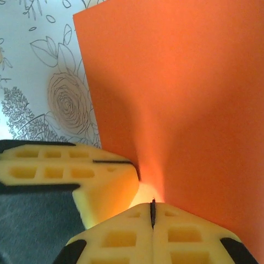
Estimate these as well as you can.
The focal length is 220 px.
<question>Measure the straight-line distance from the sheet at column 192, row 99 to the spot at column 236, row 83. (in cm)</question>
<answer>1.8 centimeters.</answer>
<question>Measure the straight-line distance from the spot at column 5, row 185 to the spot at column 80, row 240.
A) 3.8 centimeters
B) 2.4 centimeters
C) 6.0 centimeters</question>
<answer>A</answer>
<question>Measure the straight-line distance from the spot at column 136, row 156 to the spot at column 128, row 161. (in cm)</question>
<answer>0.5 centimeters.</answer>
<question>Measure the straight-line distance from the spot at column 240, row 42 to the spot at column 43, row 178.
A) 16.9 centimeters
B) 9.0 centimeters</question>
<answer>B</answer>
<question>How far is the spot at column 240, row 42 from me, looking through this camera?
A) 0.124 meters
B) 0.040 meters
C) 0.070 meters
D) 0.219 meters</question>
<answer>C</answer>
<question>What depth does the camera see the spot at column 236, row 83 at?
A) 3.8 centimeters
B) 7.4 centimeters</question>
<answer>B</answer>
